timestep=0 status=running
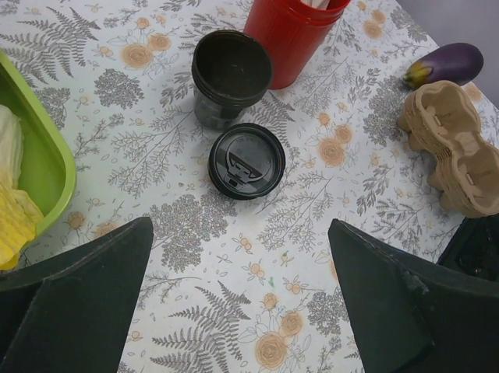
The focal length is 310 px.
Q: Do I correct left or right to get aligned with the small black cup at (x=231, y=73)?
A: Left!
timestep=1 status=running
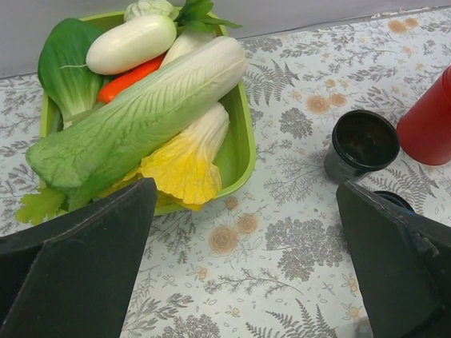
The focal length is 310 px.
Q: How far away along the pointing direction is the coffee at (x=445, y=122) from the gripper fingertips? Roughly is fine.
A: Roughly 230 millimeters ahead of the tips.
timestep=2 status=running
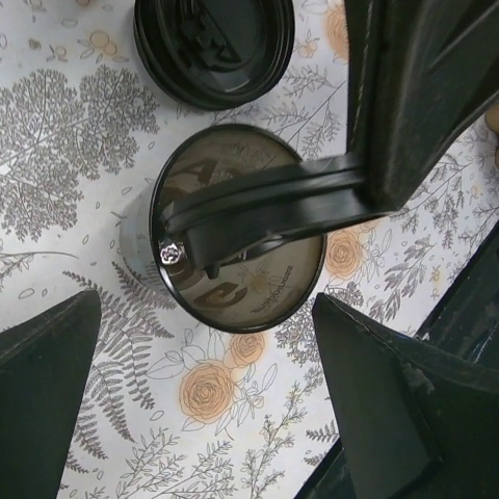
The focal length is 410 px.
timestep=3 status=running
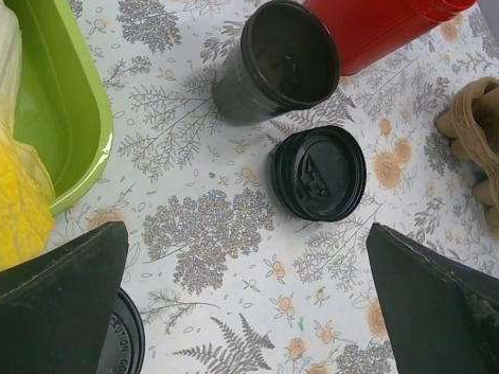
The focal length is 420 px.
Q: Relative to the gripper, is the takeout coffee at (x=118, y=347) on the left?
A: yep
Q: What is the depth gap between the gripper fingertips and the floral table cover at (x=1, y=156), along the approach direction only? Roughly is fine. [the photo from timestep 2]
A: Around 97 millimeters to go.
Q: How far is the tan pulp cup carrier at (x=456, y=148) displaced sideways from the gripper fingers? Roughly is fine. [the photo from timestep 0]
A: I'd say 319 millimeters to the right.
